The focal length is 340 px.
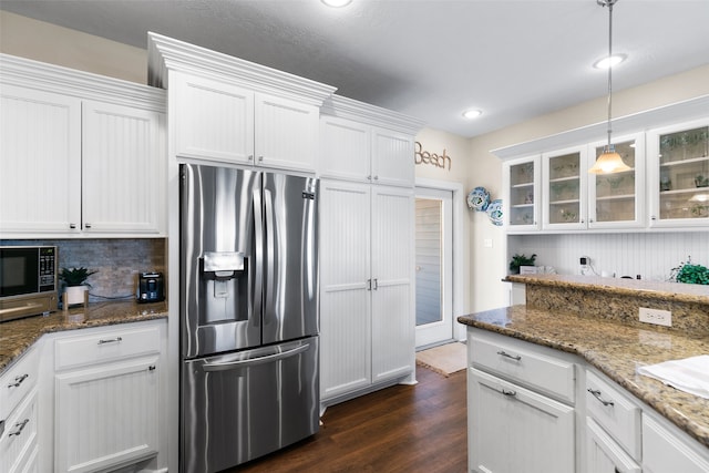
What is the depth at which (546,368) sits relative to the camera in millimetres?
1400

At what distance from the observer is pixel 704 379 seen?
1.00 m

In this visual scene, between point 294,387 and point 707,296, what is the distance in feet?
6.95

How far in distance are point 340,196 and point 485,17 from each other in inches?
59.4

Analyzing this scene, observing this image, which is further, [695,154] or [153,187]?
[695,154]

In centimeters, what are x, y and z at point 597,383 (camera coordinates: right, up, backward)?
(86, -52, -121)

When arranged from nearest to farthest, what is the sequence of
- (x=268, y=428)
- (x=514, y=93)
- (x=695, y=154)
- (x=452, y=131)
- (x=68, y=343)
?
(x=68, y=343) < (x=268, y=428) < (x=695, y=154) < (x=514, y=93) < (x=452, y=131)

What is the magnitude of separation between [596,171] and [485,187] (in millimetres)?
2260

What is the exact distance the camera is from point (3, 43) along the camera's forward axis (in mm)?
2072

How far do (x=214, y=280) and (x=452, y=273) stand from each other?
130 inches

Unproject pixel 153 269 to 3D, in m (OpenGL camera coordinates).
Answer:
(-1.46, -0.24, -2.47)

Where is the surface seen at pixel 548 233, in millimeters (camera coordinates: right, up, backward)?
(1991, 34, -3494)

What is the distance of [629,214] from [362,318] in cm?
242

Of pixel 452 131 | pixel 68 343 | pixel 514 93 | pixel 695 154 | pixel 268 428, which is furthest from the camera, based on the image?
pixel 452 131

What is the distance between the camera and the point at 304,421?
2.22m

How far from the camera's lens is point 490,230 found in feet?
14.0

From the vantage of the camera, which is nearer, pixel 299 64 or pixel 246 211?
pixel 246 211

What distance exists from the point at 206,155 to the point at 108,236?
0.79 meters

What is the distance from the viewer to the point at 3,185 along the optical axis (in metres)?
1.81

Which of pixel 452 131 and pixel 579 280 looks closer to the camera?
pixel 579 280

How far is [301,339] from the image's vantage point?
222cm

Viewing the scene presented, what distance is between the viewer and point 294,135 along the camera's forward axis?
7.61 ft

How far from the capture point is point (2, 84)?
5.91 feet
